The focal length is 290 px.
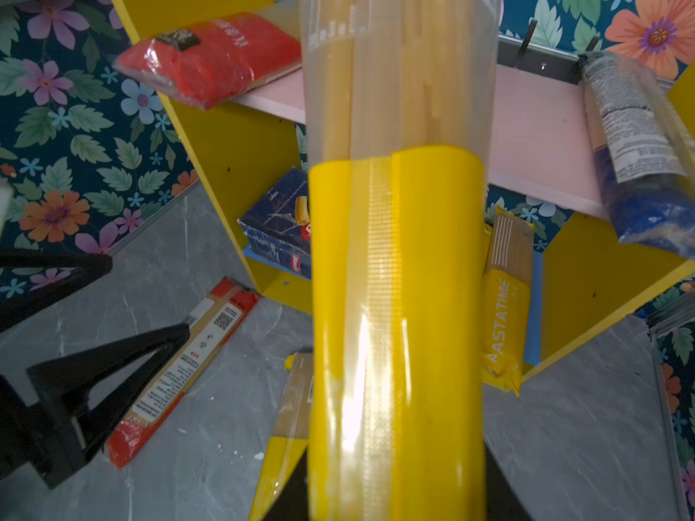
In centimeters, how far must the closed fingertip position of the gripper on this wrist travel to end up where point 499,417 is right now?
50.1

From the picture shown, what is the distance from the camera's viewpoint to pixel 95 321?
0.613 meters

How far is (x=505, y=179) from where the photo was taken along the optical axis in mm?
214

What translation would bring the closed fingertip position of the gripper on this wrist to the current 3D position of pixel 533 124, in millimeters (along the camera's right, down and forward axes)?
(160, -168, 153)

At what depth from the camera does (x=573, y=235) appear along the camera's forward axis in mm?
393

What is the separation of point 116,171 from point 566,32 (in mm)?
889

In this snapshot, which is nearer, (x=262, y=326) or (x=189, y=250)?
(x=262, y=326)

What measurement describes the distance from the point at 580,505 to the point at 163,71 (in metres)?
0.704

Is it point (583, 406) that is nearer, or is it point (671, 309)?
point (583, 406)

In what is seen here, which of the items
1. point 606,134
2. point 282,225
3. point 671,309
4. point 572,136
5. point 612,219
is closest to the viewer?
point 612,219

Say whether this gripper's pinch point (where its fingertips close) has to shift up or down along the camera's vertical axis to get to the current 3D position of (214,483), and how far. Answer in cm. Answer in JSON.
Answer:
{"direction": "down", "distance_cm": 25.1}

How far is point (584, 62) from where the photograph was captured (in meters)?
0.289

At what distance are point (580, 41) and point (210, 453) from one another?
2.547 feet

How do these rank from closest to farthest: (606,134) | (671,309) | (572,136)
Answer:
(606,134) → (572,136) → (671,309)

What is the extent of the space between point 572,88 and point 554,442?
50.7 cm

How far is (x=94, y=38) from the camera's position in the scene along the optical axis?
60.3 cm

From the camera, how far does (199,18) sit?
1.035ft

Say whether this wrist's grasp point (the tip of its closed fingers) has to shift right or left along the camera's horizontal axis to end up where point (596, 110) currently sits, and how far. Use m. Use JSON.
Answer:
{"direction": "right", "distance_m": 0.214}

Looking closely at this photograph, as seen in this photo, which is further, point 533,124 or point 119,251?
point 119,251

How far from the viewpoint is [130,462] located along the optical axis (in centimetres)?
48.6

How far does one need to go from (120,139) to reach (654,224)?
0.896 metres

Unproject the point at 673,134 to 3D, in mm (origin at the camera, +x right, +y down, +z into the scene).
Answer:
(248, -91, 183)

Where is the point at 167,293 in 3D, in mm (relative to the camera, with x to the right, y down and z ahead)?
(-347, 59, 642)

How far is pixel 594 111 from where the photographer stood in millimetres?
235

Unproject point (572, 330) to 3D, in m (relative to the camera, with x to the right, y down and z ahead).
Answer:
(0.280, 0.082, 0.327)

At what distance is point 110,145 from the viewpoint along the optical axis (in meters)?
0.693

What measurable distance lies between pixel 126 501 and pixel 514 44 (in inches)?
31.51
